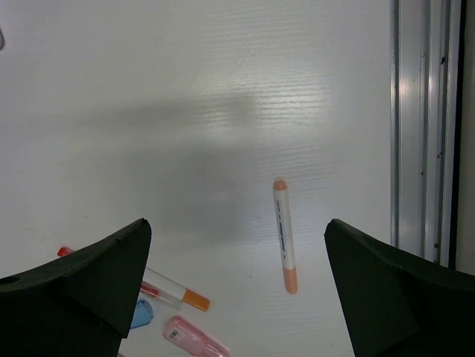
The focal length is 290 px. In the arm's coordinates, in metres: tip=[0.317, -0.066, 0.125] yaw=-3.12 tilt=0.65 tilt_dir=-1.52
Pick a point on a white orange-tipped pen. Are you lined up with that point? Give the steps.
White orange-tipped pen: pixel (283, 236)
Where the gripper would land if lowered vertically: (241, 174)
Gap right in the image: about 0.043 m
Gap up in the image: about -0.066 m
Image right, in the arm's axes = (cos(yaw), sin(yaw)) = (cos(-3.12), sin(-3.12)) = (-1.000, -0.022)
Image up, in the arm's axes = (-sin(yaw), cos(yaw)) = (0.022, -1.000)
Move = gap right * image right + gap up * image up = 0.043 * (-1.000, -0.022) + (-0.066) * (0.022, -1.000) = (-0.044, 0.065) m
New position = tip + move = (0.317, -0.066) + (-0.044, 0.065) = (0.273, -0.001) m
Distance to move = sqrt((-0.044)^2 + 0.065^2) = 0.078 m
Lined up (within 0.02 m)? 0.078 >= 0.02, so no
